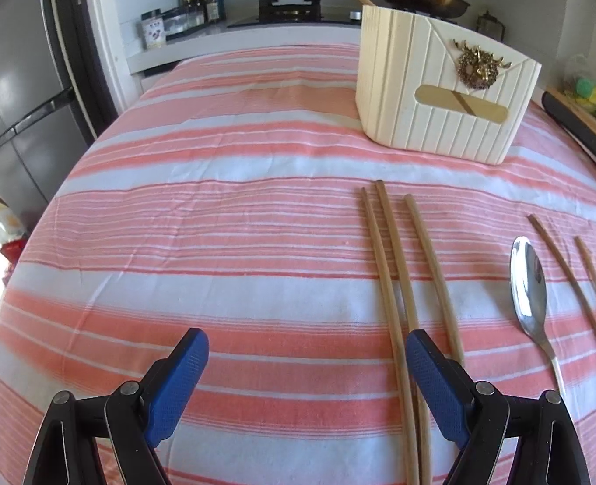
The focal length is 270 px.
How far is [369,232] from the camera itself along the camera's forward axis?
6.35 inches

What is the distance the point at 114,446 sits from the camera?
4.0 centimetres

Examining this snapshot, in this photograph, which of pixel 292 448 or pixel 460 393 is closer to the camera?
pixel 460 393

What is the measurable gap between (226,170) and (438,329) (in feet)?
0.598

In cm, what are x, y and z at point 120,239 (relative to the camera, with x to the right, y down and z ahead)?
(-12.7, -0.4, 16.4)

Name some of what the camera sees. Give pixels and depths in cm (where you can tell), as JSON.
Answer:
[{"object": "fridge", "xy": [15, 99]}, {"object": "metal spoon", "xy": [529, 292], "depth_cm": 11.5}, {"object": "pink-and-white striped cloth", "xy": [219, 240], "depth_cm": 16.0}, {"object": "cream utensil holder", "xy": [443, 95], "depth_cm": 17.3}]

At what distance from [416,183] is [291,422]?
18.0 cm

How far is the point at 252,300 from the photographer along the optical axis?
13.6cm

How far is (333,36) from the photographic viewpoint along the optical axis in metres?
0.465

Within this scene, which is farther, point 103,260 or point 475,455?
point 103,260

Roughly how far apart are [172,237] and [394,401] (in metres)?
0.159

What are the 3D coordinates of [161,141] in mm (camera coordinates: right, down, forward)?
(-140, -105, 239)

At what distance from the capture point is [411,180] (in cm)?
19.2

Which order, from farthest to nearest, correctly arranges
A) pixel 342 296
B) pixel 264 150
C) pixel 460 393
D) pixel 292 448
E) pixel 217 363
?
pixel 264 150 → pixel 342 296 → pixel 217 363 → pixel 292 448 → pixel 460 393

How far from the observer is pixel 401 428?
0.093m

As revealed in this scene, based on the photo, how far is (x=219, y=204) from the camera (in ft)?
0.586

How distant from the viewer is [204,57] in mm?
480

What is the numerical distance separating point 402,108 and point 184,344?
0.221 meters
